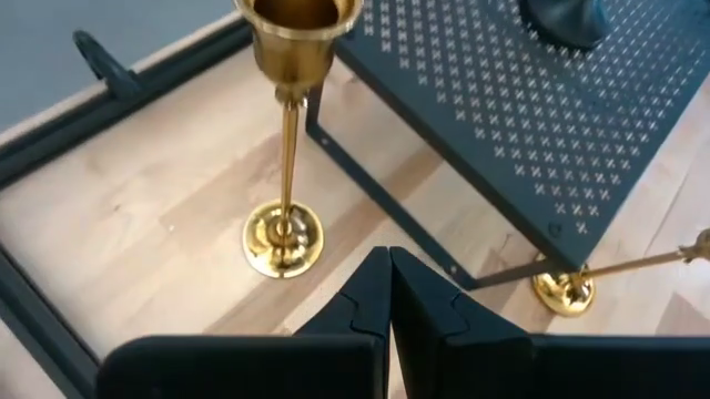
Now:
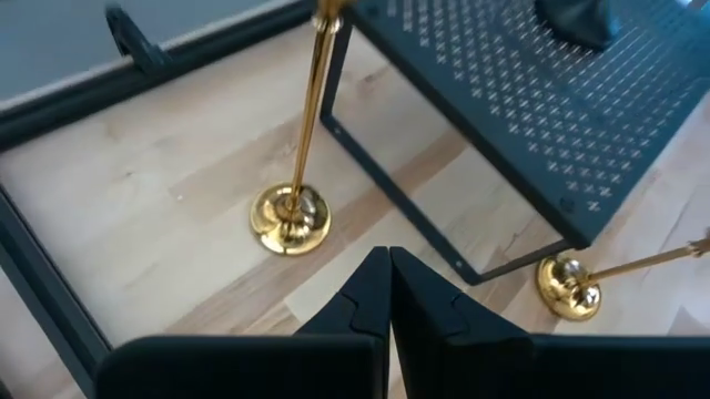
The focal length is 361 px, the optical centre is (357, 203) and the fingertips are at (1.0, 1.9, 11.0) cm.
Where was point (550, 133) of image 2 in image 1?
[537, 152]
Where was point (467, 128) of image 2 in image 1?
[452, 155]
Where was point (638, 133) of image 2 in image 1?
[628, 140]
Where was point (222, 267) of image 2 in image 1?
[219, 295]
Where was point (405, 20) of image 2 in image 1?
[383, 38]
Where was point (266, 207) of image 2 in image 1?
[258, 227]
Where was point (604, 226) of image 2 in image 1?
[592, 249]
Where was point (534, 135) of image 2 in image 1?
[520, 157]
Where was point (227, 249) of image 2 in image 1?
[223, 276]
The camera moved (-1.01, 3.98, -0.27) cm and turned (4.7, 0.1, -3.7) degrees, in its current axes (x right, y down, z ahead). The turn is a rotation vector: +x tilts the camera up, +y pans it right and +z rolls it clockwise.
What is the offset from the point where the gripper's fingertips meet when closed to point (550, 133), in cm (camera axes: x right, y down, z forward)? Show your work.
In image 1: (537, 152)
Lens distortion: small
Corrected for the turn = (537, 152) rotated by (-4.7, -0.1, 3.7) degrees = (537, 194)
Shift in y = 194 − 133 = 61 px
Pixels from centre = 194 − 203 = -9 px
Depth = (focal length × move down − pixels from centre × move ahead) / shift = (361 × 3.98 − (-9) × (-0.27)) / 61 = (1436.78 − 2.43) / 61 = 1434.35 / 61 = 23.5 cm
Right of the camera ≈ 12.7 cm
Down from the camera ≈ -4.6 cm
From the fingertips = (right, down, depth) − fingertips = (12.7, -4.6, 23.5) − (1.0, 1.9, 11.0) = (11.7, -6.5, 12.5) cm
Is that point where the fingertips would close? no
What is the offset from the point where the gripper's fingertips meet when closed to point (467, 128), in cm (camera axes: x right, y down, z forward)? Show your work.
In image 1: (452, 155)
Lens distortion: small
Corrected for the turn = (452, 155) rotated by (-4.7, -0.1, 3.7) degrees = (453, 191)
Shift in y = 191 − 128 = 63 px
Pixels from centre = 191 − 203 = -12 px
Depth = (focal length × move down − pixels from centre × move ahead) / shift = (361 × 3.98 − (-12) × (-0.27)) / 63 = (1436.78 − 3.24) / 63 = 1433.54 / 63 = 22.8 cm
Right of the camera = (x − centre x) × depth / focal length = (467 − 357) × 22.8 / 361 = 6.9 cm
Down from the camera = (y − centre y) × depth / focal length = (128 − 203) × 22.8 / 361 = -4.7 cm
From the fingertips = (right, down, depth) − fingertips = (6.9, -4.7, 22.8) − (1.0, 1.9, 11.0) = (5.9, -6.6, 11.8) cm
Is that point where the fingertips would close? no
